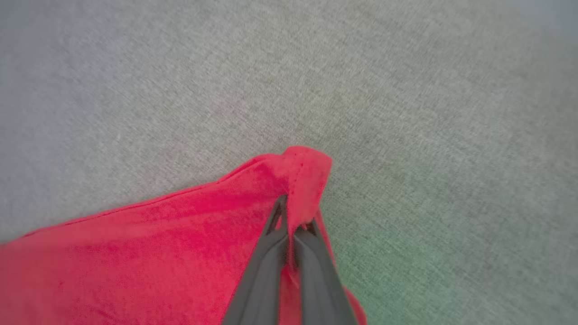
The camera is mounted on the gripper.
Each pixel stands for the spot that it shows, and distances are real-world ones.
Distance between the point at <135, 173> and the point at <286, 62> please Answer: 4.3 inches
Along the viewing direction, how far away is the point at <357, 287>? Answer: 4.3 inches
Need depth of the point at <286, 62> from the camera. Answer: 5.2 inches
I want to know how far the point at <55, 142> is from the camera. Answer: 5.6 inches
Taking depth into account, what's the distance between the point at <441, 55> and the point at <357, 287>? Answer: 5.3 inches
